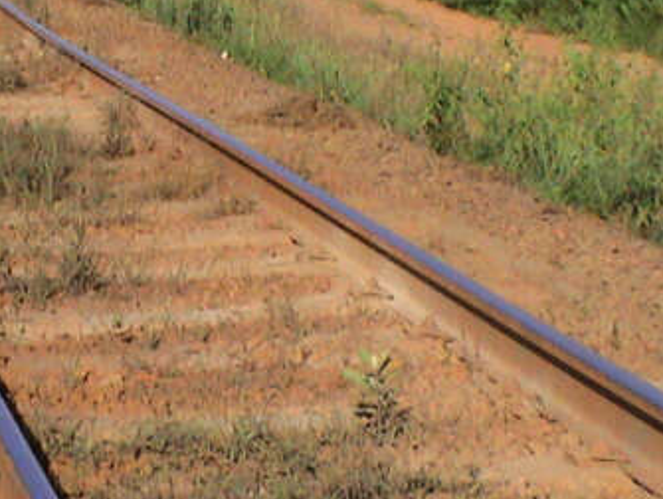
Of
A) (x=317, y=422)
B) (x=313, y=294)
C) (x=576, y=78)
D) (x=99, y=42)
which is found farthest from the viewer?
(x=99, y=42)

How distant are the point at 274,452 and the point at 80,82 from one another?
19.8 ft

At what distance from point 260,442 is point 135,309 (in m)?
1.34

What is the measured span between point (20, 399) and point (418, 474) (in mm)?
1336

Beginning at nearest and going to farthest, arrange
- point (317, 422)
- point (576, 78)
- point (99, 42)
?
point (317, 422)
point (576, 78)
point (99, 42)

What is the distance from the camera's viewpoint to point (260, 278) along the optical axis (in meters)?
6.40

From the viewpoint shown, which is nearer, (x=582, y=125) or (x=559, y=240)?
(x=559, y=240)

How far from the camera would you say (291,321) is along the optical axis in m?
5.87

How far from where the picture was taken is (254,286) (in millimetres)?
6321

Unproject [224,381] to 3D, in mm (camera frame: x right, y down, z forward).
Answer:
(-357, 439, 5316)

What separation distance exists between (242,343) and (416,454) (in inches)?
42.3

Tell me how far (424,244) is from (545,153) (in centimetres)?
180

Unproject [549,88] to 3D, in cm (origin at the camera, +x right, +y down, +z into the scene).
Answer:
(140, -104, 1043)

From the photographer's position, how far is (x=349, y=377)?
5.27 metres

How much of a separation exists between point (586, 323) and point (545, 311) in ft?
0.57

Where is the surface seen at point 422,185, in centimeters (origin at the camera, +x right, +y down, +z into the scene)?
(46, -32, 808)

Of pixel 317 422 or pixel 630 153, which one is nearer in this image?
pixel 317 422

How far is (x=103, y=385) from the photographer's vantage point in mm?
5257

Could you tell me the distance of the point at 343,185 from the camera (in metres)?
7.89

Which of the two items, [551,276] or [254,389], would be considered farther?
[551,276]

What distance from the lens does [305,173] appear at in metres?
8.04

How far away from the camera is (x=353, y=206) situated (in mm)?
7415

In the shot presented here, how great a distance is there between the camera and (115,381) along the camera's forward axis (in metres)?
5.30
